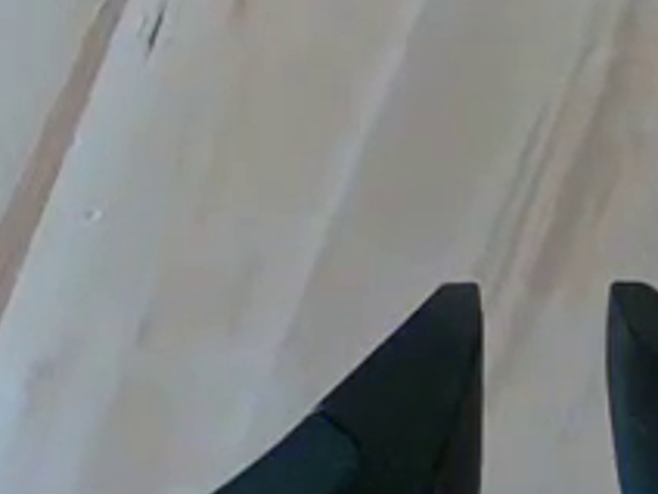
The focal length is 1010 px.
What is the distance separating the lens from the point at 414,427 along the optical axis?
0.073 meters

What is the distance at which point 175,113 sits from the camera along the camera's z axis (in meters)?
0.333

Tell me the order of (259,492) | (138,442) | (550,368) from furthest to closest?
(138,442)
(550,368)
(259,492)

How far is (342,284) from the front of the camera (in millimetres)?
329

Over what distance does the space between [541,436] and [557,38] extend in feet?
0.417

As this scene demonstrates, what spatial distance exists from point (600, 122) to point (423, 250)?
69 mm

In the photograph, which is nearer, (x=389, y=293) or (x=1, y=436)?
(x=389, y=293)

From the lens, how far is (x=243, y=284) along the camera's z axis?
1.100ft

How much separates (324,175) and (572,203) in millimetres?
80

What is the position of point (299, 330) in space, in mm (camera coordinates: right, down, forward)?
(-8, 27, 334)

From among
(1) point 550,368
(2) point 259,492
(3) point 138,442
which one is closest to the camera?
(2) point 259,492

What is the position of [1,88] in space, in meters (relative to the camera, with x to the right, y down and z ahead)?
(-0.106, -0.053, 0.343)

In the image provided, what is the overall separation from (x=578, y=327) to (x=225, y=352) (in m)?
0.115

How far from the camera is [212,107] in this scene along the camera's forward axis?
330mm

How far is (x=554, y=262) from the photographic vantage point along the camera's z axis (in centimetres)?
31.5

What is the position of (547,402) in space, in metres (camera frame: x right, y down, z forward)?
(0.071, 0.050, 0.321)

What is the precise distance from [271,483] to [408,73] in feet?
0.859

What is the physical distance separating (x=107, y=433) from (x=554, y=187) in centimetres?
16.8

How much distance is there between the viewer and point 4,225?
1.143ft

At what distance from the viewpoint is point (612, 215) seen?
310 millimetres

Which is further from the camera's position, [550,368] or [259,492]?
[550,368]

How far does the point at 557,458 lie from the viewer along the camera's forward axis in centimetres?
32.3

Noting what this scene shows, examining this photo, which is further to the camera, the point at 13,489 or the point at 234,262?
the point at 13,489
